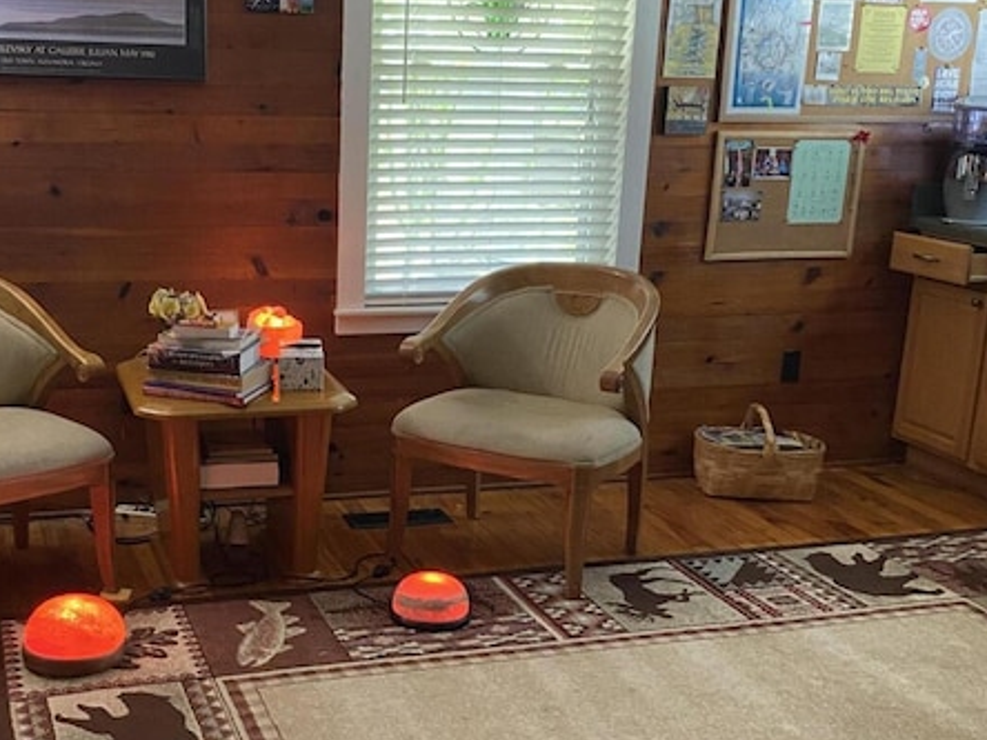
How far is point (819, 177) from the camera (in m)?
4.969
